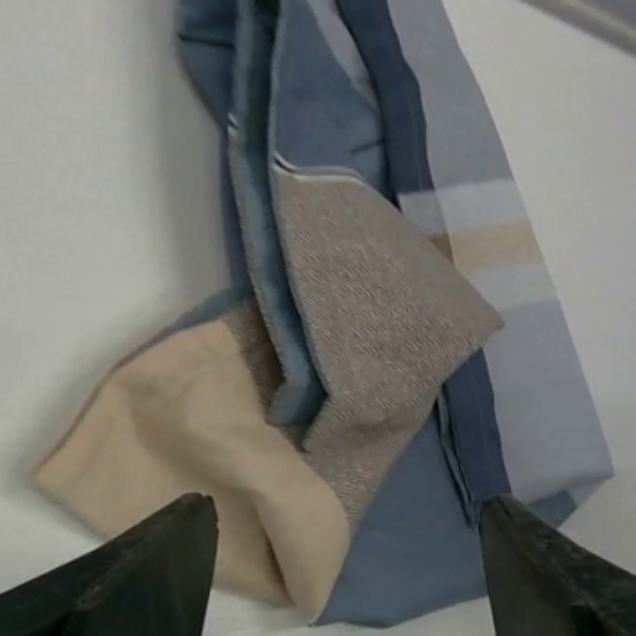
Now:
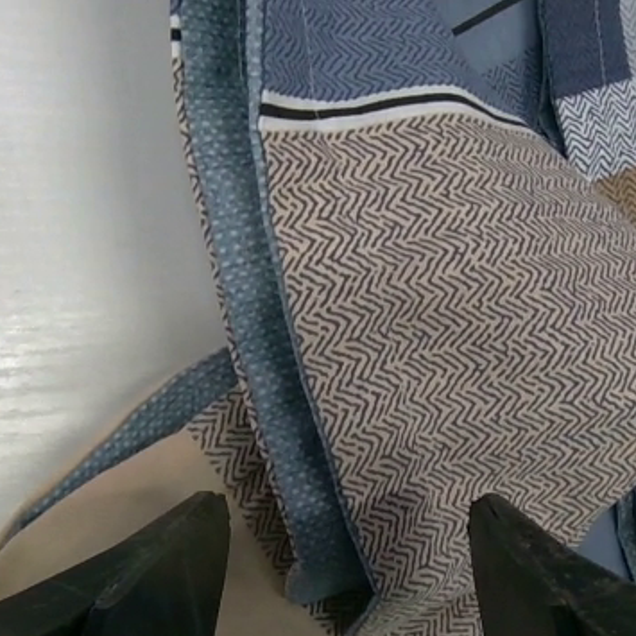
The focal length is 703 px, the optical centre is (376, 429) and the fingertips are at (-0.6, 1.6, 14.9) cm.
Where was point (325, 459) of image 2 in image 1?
[304, 332]
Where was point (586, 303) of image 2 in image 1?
[422, 275]
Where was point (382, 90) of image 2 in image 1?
[324, 165]
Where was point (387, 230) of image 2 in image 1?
[330, 227]
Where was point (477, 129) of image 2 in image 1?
[367, 194]
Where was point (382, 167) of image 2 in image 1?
[326, 200]
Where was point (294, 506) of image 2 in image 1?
[285, 353]
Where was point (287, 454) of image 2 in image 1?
[283, 326]
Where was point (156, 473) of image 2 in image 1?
[205, 338]
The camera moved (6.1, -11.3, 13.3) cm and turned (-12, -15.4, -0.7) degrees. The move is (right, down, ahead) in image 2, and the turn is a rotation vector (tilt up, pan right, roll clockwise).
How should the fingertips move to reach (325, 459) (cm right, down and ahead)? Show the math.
Same point in image 1: (304, 332)
Lens distortion: small
Corrected for the turn = (304, 332) rotated by (12, 15.4, 0.7) degrees = (498, 173)
Shift in y = 173 − 459 = -286 px
Pixels from centre = 173 − 429 = -256 px
Depth = (focal length × move down − pixels from centre × move ahead) ÷ shift = (703 × (-11.3) − (-256) × 13.3) ÷ (-286) = (-7943.9 − (-3404.8)) ÷ (-286) = -4539.1 ÷ (-286) = 15.9 cm
Right of the camera = (x − centre x) × depth ÷ focal length = (325 − 376) × 15.9 ÷ 703 = -1.2 cm
Down from the camera = (y − centre y) × depth ÷ focal length = (459 − 429) × 15.9 ÷ 703 = 0.7 cm
From the fingertips = (right, down, depth) − fingertips = (-1.2, 0.7, 15.9) − (-0.6, 1.6, 14.9) = (-0.6, -0.9, 1.0) cm
Between the fingers? maybe
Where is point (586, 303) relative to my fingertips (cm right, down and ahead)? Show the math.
Same point in image 1: (422, 275)
Lens distortion: small
Corrected for the turn = (422, 275) rotated by (12, 15.4, 0.7) degrees = (635, 97)
Shift in y = 97 − 303 = -206 px
Pixels from centre = 97 − 429 = -332 px
Depth = (focal length × move down − pixels from centre × move ahead) ÷ shift = (703 × (-11.3) − (-332) × 13.3) ÷ (-206) = (-7943.9 − (-4415.6)) ÷ (-206) = -3528.3 ÷ (-206) = 17.1 cm
Right of the camera = (x − centre x) × depth ÷ focal length = (586 − 376) × 17.1 ÷ 703 = 5.1 cm
Down from the camera = (y − centre y) × depth ÷ focal length = (303 − 429) × 17.1 ÷ 703 = -3.1 cm
From the fingertips = (right, down, depth) − fingertips = (5.1, -3.1, 17.1) − (-0.6, 1.6, 14.9) = (5.7, -4.7, 2.2) cm
Between the fingers? no
